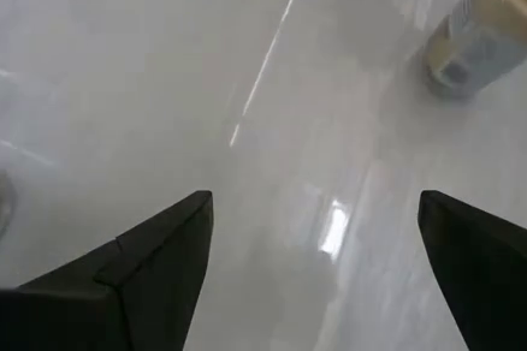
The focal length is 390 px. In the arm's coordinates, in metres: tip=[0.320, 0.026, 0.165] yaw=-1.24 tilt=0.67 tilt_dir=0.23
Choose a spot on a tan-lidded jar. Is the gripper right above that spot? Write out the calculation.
Tan-lidded jar: pixel (507, 7)
Where the gripper would land: (279, 241)
Gap right in the picture ≈ 0.116 m
Gap up in the picture ≈ 0.117 m
Picture right, in the arm's axes = (cos(yaw), sin(yaw)) = (cos(-1.24), sin(-1.24)) = (0.325, -0.946)
Picture up, in the arm's axes = (-sin(yaw), cos(yaw)) = (0.946, 0.325)
Move = gap right × picture right + gap up × picture up = 0.116 × (0.325, -0.946) + 0.117 × (0.946, 0.325) = (0.148, -0.072) m
New position = tip + move = (0.320, 0.026) + (0.148, -0.072) = (0.468, -0.046) m
Length of the move = √(0.148² + (-0.072)²) = 0.165 m
Lined up (within 0.02 m)? 0.165 ≥ 0.02, so no
